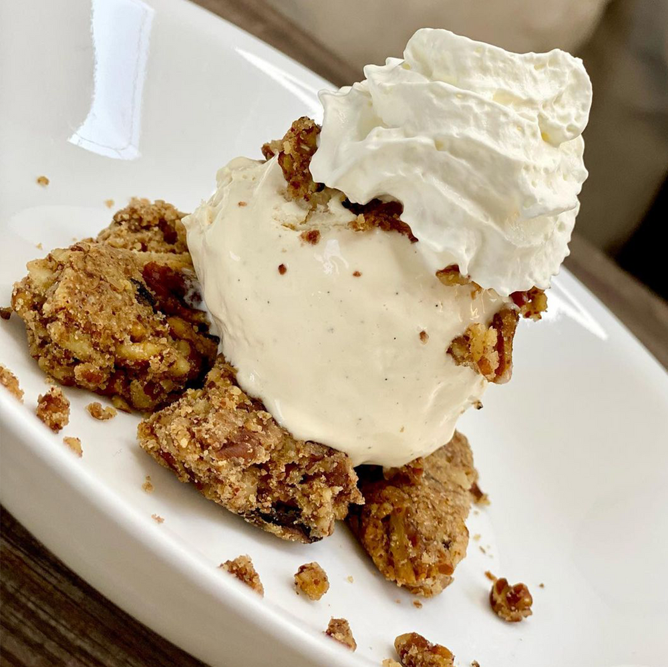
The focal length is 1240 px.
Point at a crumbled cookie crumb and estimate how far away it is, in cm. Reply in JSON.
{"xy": [53, 408], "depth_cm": 22.6}
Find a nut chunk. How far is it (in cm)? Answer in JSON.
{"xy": [250, 459], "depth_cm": 24.4}
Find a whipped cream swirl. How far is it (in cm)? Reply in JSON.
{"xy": [467, 152], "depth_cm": 24.4}
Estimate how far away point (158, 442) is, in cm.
24.1
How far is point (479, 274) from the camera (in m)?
0.250
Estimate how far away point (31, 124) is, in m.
0.311
